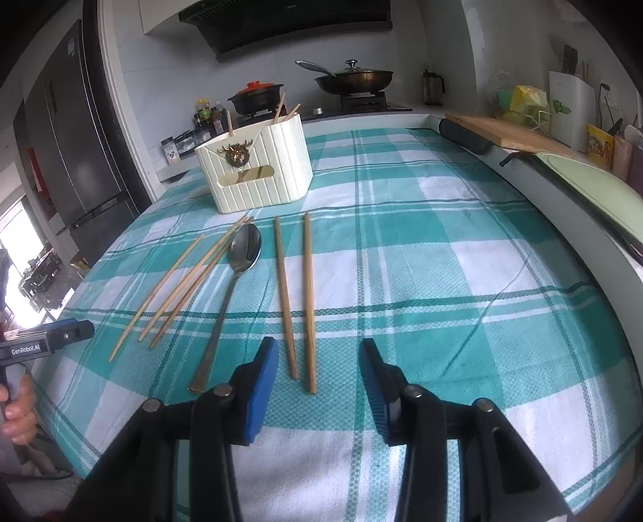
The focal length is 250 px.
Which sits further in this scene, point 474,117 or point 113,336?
point 474,117

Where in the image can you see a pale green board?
[594, 188]

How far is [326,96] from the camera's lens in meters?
1.03

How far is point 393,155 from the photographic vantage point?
46.5cm

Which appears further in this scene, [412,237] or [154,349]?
[412,237]

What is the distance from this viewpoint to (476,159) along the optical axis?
1.325ft

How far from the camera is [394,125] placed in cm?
63.8

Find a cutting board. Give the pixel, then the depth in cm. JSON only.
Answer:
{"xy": [494, 130], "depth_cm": 31.4}

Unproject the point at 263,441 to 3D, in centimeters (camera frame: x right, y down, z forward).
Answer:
(-3.4, 10.4, 13.0)

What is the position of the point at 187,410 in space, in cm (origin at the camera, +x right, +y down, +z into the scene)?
(-4.6, 4.6, 6.9)

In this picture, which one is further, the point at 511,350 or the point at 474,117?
the point at 474,117

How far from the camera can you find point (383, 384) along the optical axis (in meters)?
0.08

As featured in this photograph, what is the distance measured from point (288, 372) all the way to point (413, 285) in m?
0.12

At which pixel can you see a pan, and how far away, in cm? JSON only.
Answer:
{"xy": [353, 78], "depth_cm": 67.5}

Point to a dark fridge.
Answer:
(68, 132)

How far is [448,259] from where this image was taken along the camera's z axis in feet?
0.71

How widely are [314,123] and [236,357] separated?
28.66 inches

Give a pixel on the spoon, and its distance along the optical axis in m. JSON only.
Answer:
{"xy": [237, 273], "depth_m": 0.265}

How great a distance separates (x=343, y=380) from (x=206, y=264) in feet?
0.74

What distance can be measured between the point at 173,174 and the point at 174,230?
60.2 centimetres

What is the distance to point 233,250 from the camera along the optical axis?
27.6cm

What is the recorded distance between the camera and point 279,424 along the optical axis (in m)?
0.14
